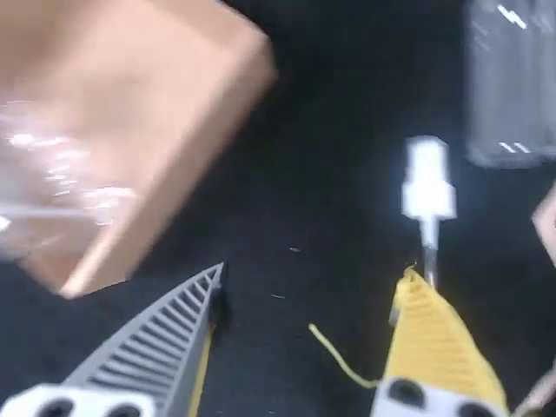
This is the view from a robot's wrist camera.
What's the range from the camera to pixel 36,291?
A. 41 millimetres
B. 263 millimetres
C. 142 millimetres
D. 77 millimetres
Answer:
B. 263 millimetres
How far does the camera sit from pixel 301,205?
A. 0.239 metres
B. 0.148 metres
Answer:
A. 0.239 metres
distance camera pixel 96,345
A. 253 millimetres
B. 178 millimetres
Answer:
A. 253 millimetres
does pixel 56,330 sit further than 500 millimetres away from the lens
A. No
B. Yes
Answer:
A. No
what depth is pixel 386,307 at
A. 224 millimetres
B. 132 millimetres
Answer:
A. 224 millimetres
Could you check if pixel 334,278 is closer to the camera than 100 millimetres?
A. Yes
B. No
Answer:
B. No
